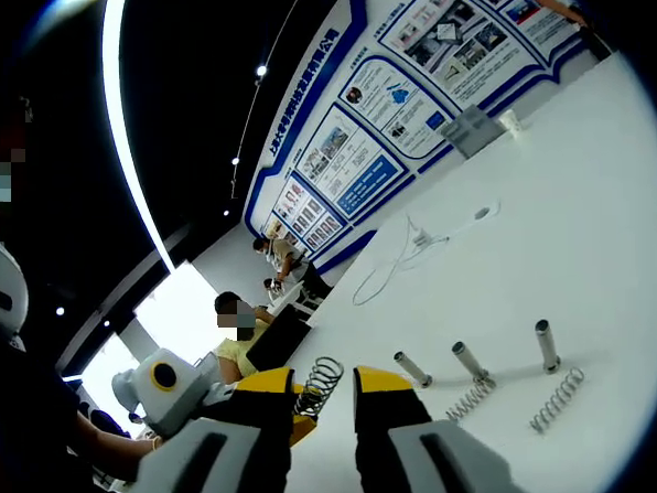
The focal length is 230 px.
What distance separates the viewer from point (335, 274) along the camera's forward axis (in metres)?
4.22

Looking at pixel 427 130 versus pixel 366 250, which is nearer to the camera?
pixel 366 250

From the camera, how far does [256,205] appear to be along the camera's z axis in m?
4.28

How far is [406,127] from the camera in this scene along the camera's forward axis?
1920 millimetres

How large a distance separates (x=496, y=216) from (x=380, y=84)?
2.03 m

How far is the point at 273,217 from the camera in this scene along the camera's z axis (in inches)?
165.31

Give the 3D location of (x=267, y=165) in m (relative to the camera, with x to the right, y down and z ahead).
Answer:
(-0.945, -1.264, 3.381)

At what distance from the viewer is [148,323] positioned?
3.32 meters

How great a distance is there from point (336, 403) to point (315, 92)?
2699 millimetres

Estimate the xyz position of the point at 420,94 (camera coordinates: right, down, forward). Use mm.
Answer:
(814, -1362, 1617)

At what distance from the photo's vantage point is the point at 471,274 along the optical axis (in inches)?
12.09

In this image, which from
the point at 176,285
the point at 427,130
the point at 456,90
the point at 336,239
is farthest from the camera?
the point at 176,285

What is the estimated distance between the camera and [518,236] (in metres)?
0.26

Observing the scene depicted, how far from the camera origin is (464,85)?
1.33 m

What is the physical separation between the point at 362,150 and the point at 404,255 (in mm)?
2054

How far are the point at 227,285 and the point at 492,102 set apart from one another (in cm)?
513.0

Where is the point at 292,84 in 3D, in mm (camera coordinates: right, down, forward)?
(-406, -1906, 2210)

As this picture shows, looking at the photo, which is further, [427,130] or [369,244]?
[427,130]

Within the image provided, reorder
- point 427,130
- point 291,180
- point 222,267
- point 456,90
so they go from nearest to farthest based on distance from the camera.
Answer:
point 456,90, point 427,130, point 291,180, point 222,267

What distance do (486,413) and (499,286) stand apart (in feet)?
0.54

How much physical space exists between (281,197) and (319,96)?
1.87m

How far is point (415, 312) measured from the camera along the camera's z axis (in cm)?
35.6
